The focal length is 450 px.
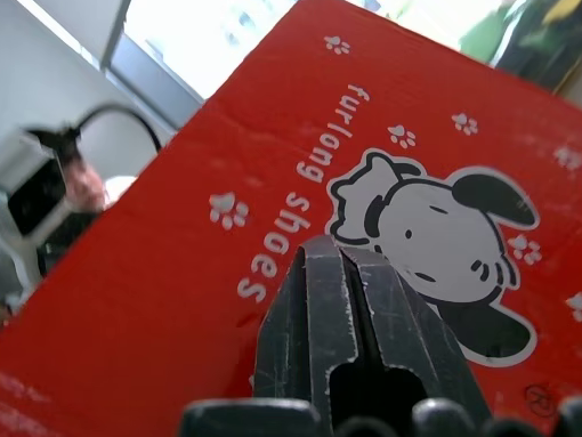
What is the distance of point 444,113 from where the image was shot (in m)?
0.175

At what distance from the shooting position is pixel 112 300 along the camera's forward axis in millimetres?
112

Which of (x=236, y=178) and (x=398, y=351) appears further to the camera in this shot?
(x=236, y=178)

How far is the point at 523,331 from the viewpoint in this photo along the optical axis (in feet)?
0.415

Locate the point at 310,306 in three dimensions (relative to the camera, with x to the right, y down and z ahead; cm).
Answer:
(0.3, 1.4, 7.1)

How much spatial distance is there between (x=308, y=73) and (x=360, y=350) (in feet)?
0.441

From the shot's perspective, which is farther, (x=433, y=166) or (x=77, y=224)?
(x=77, y=224)

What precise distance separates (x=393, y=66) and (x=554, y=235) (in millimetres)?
91

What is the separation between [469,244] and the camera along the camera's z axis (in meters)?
0.143

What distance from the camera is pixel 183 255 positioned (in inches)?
4.80

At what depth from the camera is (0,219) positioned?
0.785ft

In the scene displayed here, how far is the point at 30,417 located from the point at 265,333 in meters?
0.062

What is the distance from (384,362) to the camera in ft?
0.207

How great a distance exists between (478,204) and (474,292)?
0.118ft

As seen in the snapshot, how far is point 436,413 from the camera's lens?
0.057m

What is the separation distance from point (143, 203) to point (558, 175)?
0.493ft

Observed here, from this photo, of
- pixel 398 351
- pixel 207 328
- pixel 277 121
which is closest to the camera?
pixel 398 351

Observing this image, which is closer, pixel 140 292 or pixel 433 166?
pixel 140 292

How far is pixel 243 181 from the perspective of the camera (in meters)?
0.139

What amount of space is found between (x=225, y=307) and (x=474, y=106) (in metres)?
0.131

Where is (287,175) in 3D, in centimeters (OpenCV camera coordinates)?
(-0.1, -1.4, 14.5)

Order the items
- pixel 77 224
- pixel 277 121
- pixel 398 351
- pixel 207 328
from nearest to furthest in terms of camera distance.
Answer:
pixel 398 351, pixel 207 328, pixel 277 121, pixel 77 224

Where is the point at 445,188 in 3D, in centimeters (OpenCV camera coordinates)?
(5.4, -1.0, 15.5)
